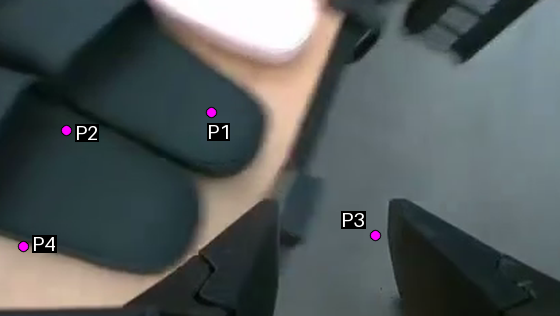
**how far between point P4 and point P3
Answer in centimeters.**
110 centimeters.

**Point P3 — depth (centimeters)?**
128 centimeters.

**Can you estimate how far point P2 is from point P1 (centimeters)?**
10 centimeters.

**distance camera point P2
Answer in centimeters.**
29 centimeters.

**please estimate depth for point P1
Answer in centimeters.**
32 centimeters.

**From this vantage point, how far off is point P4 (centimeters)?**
29 centimeters.

